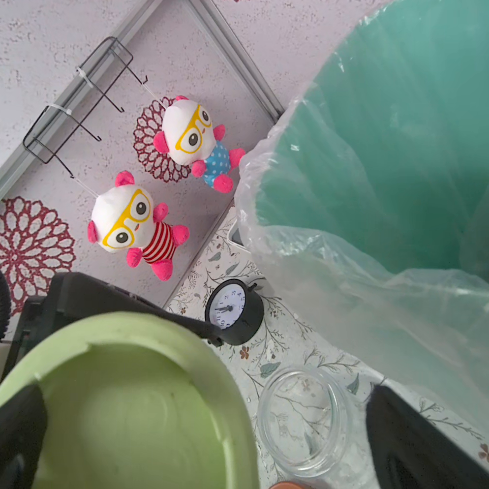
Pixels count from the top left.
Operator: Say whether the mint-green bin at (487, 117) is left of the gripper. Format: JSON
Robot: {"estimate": false}
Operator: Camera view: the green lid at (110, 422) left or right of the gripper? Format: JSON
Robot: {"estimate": "left"}
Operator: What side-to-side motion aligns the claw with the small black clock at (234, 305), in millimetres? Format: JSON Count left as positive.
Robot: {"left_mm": -40}
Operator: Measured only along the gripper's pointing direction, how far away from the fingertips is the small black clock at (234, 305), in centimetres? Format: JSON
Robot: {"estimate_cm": 33.7}
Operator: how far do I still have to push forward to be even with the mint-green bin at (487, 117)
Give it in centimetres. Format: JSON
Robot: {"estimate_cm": 20.2}
